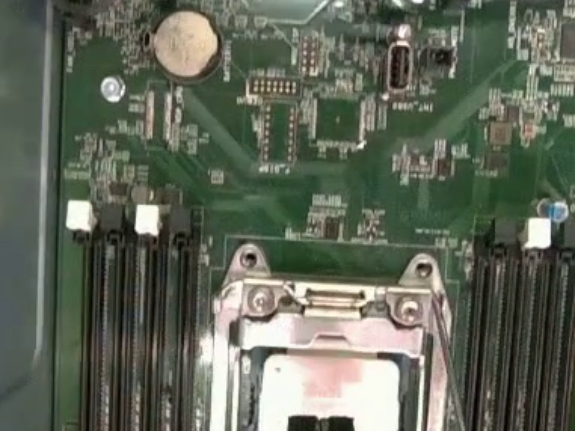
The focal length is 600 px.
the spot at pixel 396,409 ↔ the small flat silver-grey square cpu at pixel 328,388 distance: 0.022m
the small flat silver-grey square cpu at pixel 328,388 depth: 0.187m
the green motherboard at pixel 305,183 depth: 0.191m
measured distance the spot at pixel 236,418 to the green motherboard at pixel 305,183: 0.078m
